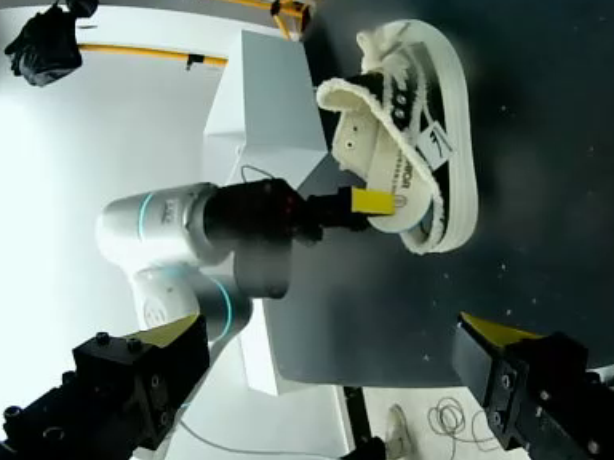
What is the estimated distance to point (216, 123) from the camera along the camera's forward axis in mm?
841

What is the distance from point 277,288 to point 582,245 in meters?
0.275

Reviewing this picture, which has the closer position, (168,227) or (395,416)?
(168,227)

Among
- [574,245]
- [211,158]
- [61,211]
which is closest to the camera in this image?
[574,245]

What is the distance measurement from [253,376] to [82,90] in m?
1.804

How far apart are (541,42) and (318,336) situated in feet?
1.775

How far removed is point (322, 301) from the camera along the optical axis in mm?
567

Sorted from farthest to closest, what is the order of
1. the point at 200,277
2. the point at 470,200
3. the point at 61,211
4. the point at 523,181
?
the point at 61,211 > the point at 200,277 > the point at 470,200 > the point at 523,181

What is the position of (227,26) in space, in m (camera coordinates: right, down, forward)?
(-0.567, -1.366, 1.951)

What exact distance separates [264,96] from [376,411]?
162.5cm

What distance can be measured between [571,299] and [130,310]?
1625 millimetres

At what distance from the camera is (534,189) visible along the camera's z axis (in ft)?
0.766

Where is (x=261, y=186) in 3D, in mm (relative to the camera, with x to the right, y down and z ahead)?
(-43, -41, 316)

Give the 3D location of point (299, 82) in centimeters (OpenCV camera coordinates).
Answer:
(-1.7, -27.3, 58.4)

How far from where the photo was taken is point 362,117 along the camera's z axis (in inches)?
12.44

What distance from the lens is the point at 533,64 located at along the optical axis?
0.219 meters

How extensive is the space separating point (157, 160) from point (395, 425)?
1.787 metres

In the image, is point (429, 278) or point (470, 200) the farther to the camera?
point (429, 278)

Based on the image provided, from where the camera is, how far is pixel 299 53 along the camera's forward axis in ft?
2.032

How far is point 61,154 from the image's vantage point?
4.636 ft

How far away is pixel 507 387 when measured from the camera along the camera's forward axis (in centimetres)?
6.8

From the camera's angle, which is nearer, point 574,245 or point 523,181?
point 574,245

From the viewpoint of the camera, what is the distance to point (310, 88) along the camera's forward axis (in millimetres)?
590
